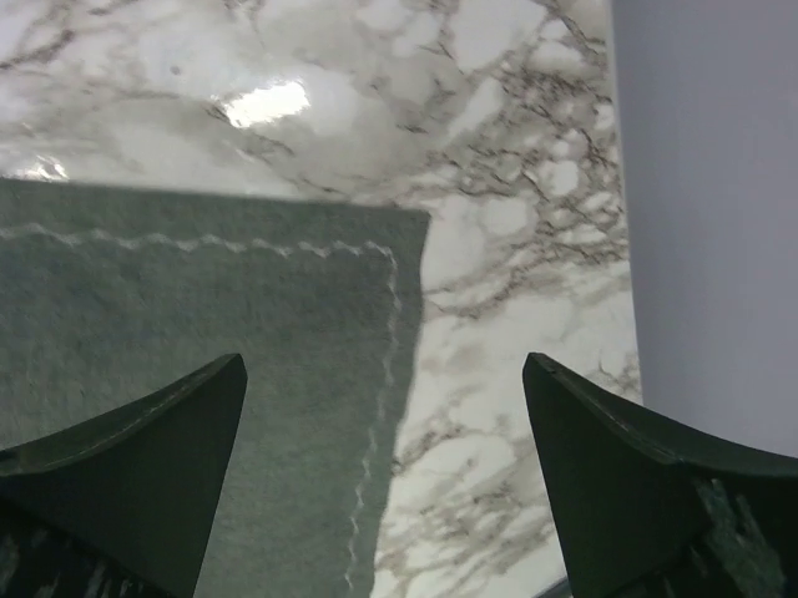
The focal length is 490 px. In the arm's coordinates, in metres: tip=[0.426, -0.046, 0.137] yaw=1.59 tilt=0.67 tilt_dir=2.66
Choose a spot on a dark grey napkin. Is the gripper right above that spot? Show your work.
Dark grey napkin: pixel (129, 287)
Going straight down, the gripper lands at: (309, 279)
Error right in the picture ~ -0.083 m
Error up in the picture ~ 0.006 m
Picture right, in the arm's axes = (cos(yaw), sin(yaw)) = (cos(1.59), sin(1.59)) = (-0.019, 1.000)
Picture up, in the arm's axes = (-sin(yaw), cos(yaw)) = (-1.000, -0.019)
Move = error right * picture right + error up * picture up = -0.083 * (-0.019, 1.000) + 0.006 * (-1.000, -0.019) = (-0.004, -0.083) m
Target = tip + move = (0.426, -0.046) + (-0.004, -0.083) = (0.422, -0.129) m
Distance to move = sqrt((-0.004)**2 + (-0.083)**2) = 0.083 m
Lined up (within 0.02 m)? 0.083 >= 0.02, so no
